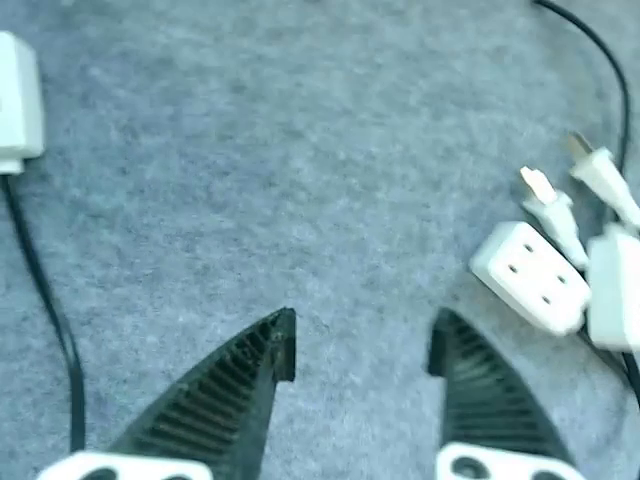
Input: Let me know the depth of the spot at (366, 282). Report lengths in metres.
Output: 0.215
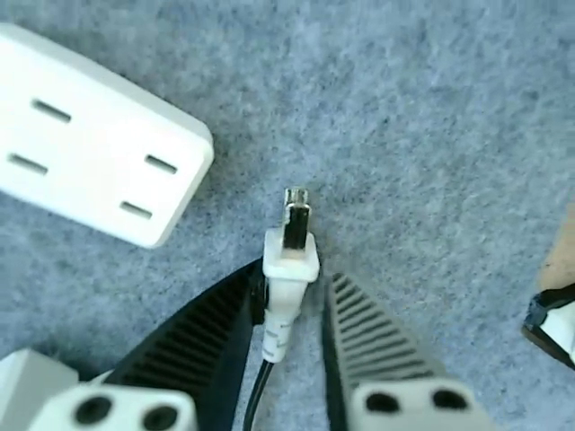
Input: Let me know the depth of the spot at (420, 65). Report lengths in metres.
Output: 0.109
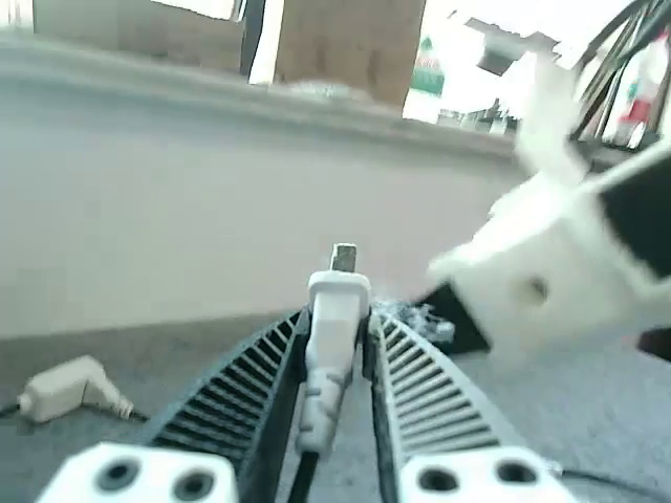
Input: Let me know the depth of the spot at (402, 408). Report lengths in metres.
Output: 0.089
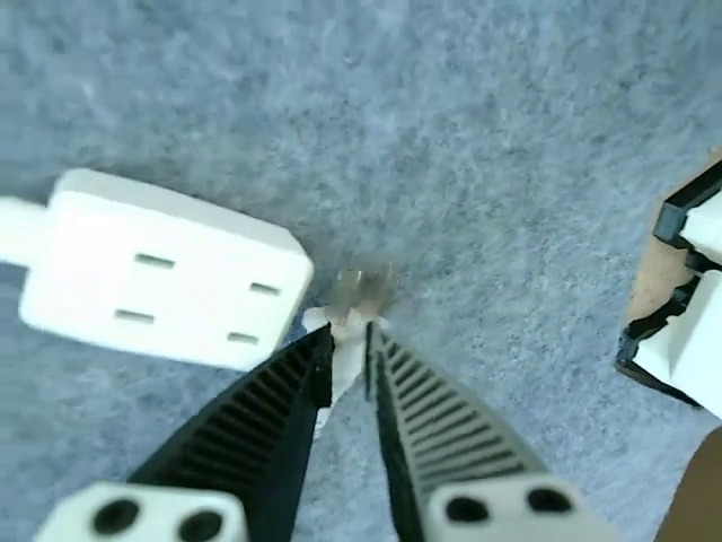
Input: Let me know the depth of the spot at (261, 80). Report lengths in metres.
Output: 0.104
